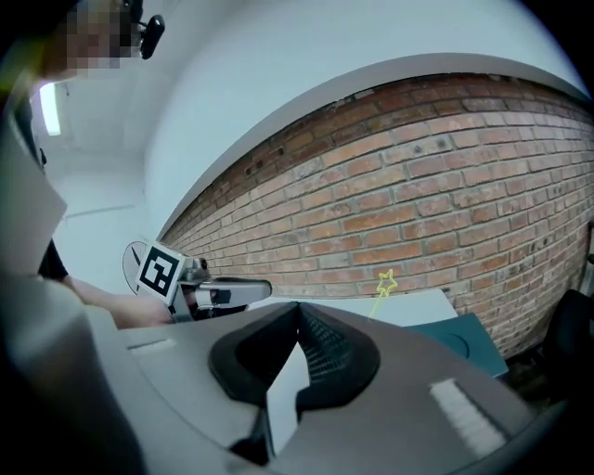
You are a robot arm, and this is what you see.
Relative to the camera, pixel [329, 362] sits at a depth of 6.8 cm.
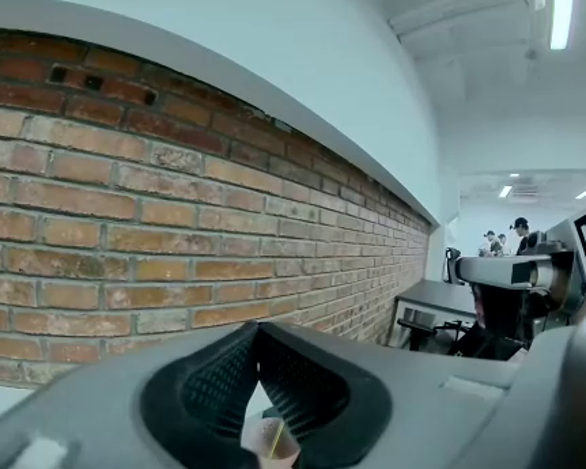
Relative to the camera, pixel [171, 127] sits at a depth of 34.3 cm.
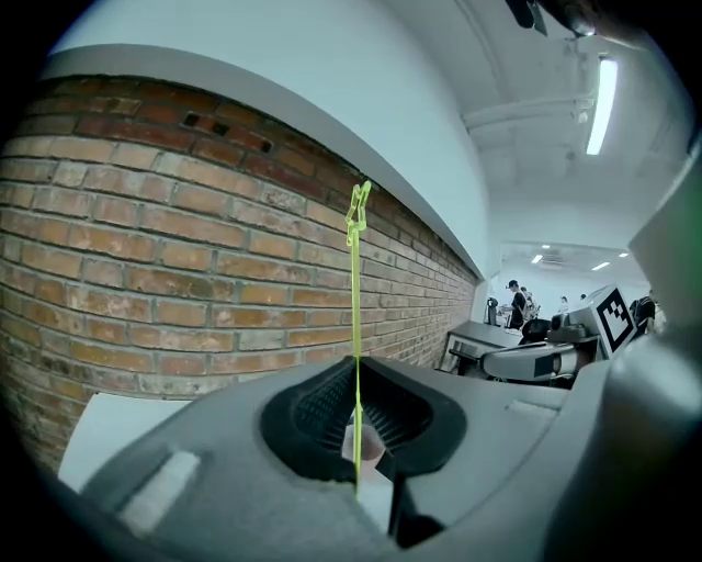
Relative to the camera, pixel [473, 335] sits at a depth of 133.5 cm.
